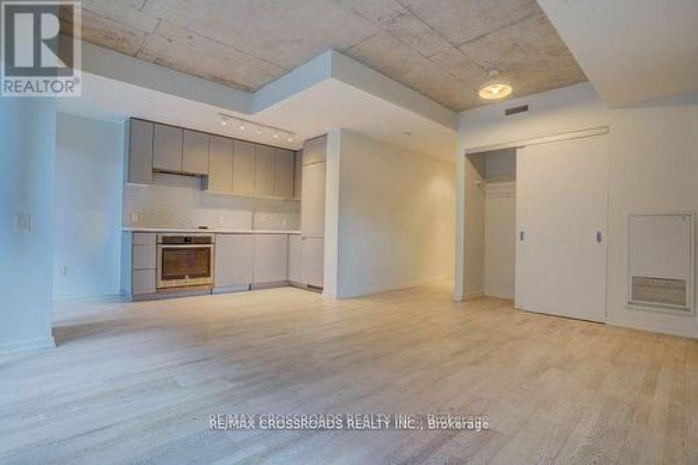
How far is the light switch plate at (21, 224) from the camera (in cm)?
280.3
